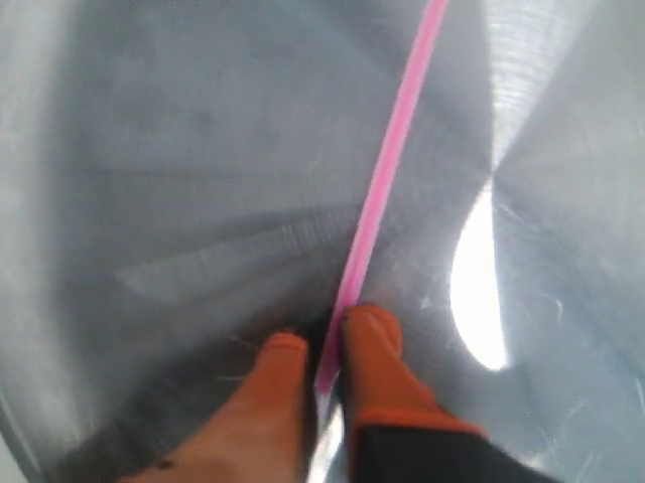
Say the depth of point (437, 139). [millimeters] The camera is 120 millimeters from point (437, 139).
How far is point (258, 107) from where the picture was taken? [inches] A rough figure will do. It's 5 inches away.
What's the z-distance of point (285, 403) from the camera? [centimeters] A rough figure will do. About 9 centimeters.
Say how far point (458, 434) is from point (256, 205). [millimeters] Around 69 millimeters.
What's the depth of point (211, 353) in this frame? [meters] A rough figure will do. Roughly 0.12 meters from the viewpoint.
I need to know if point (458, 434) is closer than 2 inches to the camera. no
